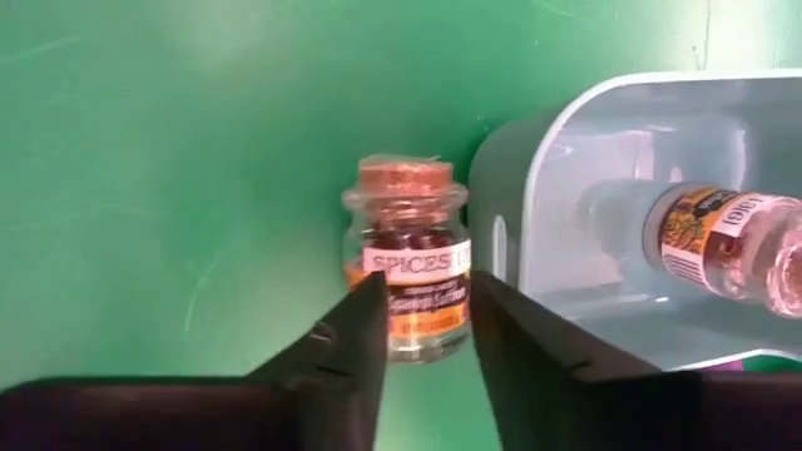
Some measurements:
Q: To line the like jar near (x=726, y=244) up vertically with the tiny cork-topped spice jar near (x=407, y=282) in the picture, must the like jar near (x=726, y=244) slide to the right?
Options: yes | no
A: no
Q: If this photo were rotated a quarter turn clockwise, which part would the like jar near (x=726, y=244) end up in, top or bottom?
Options: top | bottom
A: bottom
